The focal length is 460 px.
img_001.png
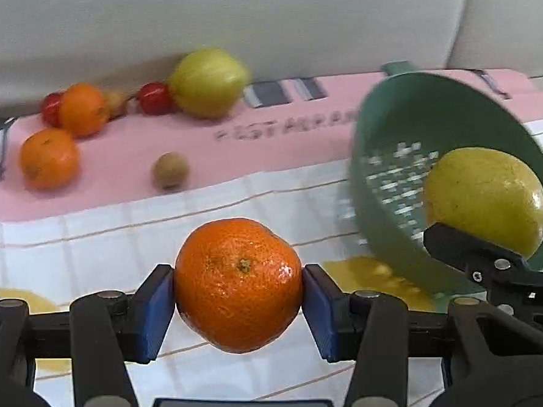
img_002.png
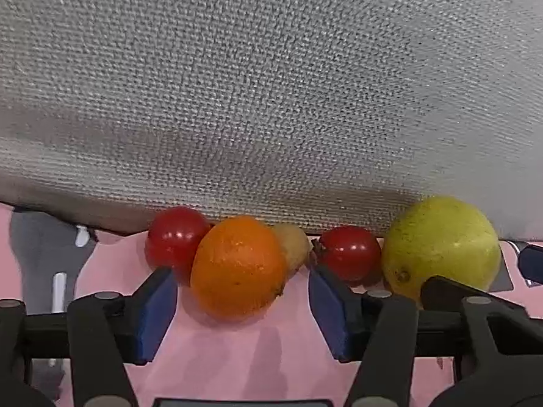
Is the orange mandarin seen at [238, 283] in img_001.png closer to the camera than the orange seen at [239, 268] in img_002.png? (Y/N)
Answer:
Y
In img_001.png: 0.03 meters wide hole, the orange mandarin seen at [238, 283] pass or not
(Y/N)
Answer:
N
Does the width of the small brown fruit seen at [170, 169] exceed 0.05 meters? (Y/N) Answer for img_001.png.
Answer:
N
